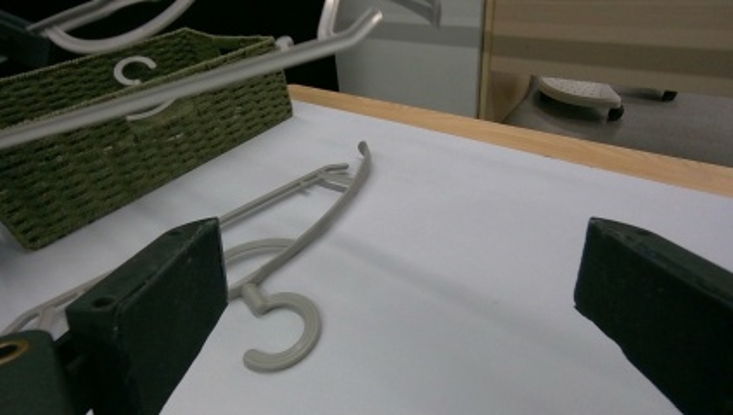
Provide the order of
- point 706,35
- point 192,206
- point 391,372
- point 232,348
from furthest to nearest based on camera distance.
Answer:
point 706,35
point 192,206
point 232,348
point 391,372

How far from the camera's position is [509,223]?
34.5 cm

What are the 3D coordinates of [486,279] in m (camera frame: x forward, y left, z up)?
(0.296, -0.095, -0.057)

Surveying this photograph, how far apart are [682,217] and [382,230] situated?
0.262m

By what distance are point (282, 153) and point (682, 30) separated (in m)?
1.223

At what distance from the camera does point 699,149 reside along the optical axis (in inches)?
55.25

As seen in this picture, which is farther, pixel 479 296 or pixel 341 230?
pixel 341 230

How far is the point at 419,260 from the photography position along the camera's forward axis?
1.055ft

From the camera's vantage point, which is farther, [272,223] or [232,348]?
[272,223]

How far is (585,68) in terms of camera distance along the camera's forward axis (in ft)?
4.133

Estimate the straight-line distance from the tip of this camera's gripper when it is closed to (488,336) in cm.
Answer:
18.3

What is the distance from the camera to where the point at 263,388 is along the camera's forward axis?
9.70 inches

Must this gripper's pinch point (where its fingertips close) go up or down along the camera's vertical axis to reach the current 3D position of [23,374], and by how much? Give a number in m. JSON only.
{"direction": "down", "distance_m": 0.016}

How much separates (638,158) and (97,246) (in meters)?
0.597

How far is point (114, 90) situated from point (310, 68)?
42.07 inches

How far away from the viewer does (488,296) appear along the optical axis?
0.930 ft

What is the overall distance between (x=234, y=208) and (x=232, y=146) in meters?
0.154

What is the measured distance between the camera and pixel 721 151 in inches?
54.34

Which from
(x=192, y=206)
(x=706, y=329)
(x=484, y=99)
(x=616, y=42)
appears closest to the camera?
(x=706, y=329)

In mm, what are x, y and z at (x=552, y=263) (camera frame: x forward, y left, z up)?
(301, -150, -46)

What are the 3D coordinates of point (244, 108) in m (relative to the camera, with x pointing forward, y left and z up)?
(0.530, 0.171, 0.140)

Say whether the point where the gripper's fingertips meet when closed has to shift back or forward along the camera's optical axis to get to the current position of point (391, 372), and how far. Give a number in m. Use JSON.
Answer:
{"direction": "forward", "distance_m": 0.133}

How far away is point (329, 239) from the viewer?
35.6cm

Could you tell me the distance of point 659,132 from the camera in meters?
1.532

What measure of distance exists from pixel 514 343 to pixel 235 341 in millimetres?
198

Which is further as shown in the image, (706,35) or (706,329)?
(706,35)

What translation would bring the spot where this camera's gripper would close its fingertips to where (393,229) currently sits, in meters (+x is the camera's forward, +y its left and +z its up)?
(0.245, -0.017, -0.014)
